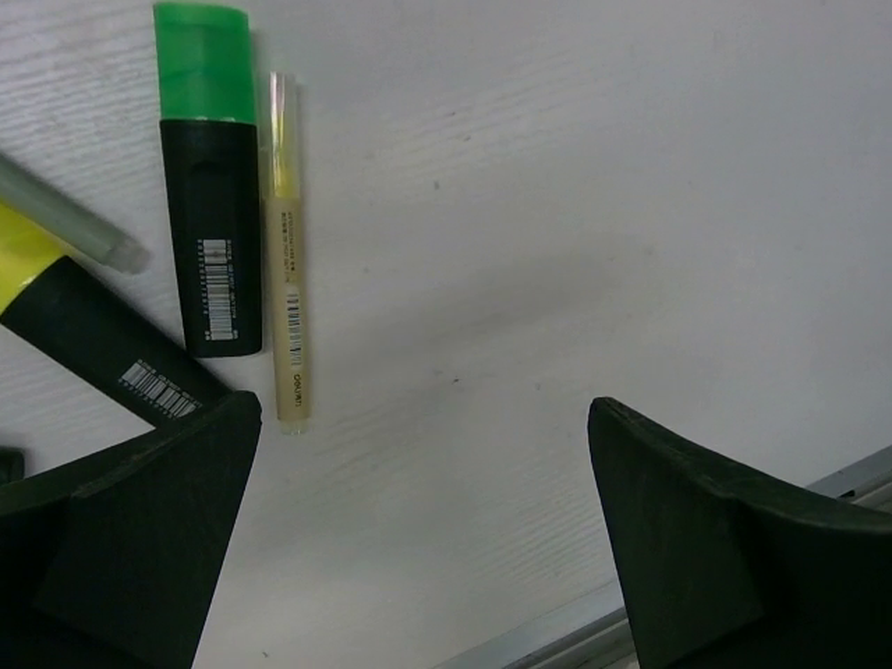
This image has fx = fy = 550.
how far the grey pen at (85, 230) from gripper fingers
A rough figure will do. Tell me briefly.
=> Straight-line range from the fingertips to the grey pen at (85, 230): 5 inches.
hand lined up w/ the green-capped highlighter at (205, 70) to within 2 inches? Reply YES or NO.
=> NO
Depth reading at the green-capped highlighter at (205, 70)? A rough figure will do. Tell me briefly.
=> The z-distance from the camera to the green-capped highlighter at (205, 70) is 6 inches.
